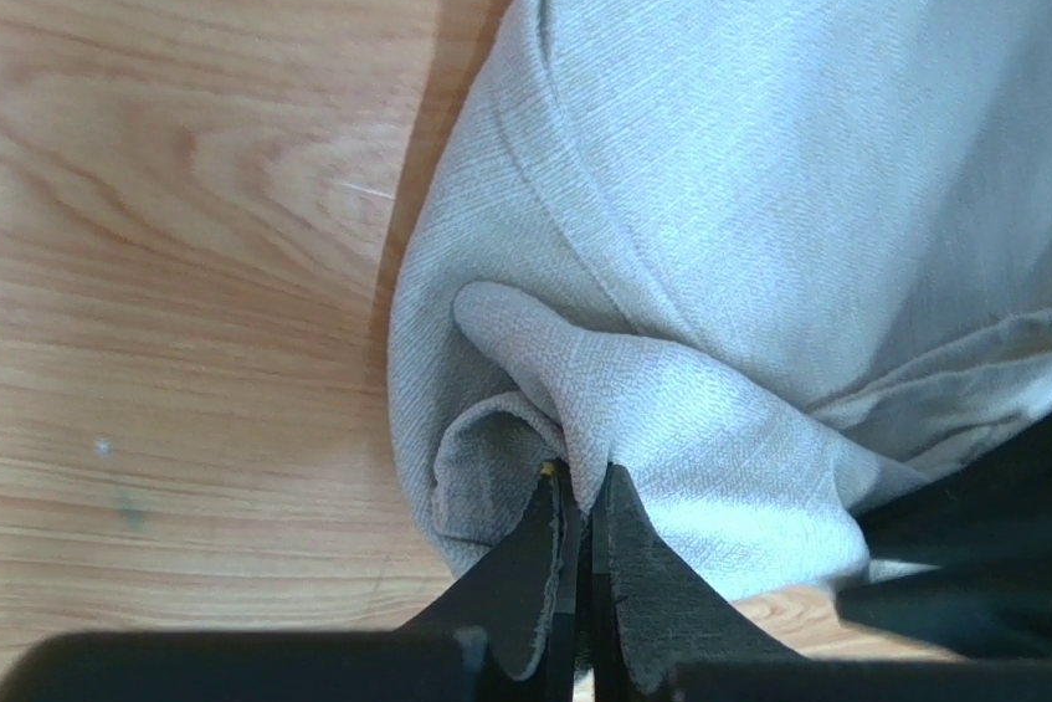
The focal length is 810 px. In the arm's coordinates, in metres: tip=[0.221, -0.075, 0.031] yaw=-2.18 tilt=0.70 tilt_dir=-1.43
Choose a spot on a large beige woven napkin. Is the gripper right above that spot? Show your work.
Large beige woven napkin: pixel (798, 242)
Spot straight below the gripper: (522, 424)
Gap right in the image ≈ 0.071 m
Gap up in the image ≈ 0.030 m
Image right, in the arm's axes = (cos(yaw), sin(yaw)) = (cos(-2.18), sin(-2.18)) = (-0.572, -0.820)
Image up, in the arm's axes = (-sin(yaw), cos(yaw)) = (0.820, -0.572)
Move = gap right × image right + gap up × image up = 0.071 × (-0.572, -0.820) + 0.030 × (0.820, -0.572) = (-0.016, -0.075) m
Target = tip + move = (0.221, -0.075) + (-0.016, -0.075) = (0.205, -0.150) m
Length of the move = √((-0.016)² + (-0.075)²) = 0.077 m
Lined up (within 0.02 m)? 0.077 ≥ 0.02, so no
